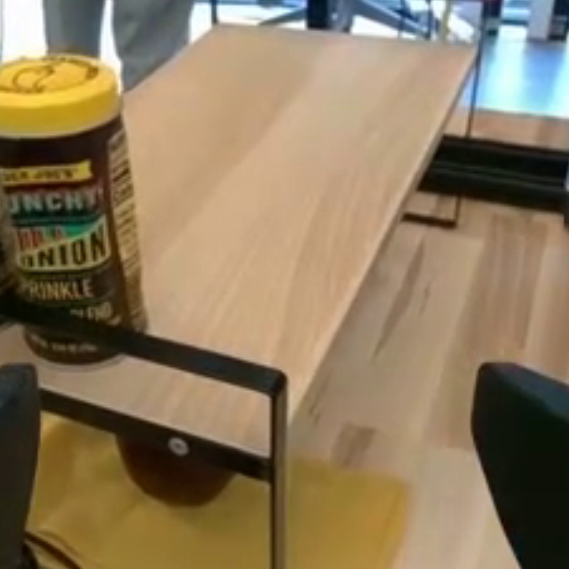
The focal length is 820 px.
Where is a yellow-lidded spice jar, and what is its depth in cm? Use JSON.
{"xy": [46, 99], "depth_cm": 25.3}
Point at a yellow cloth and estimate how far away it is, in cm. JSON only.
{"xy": [174, 560], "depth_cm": 40.3}
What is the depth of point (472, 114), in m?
0.772
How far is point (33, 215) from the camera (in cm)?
27.7
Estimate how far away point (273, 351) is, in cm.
31.3
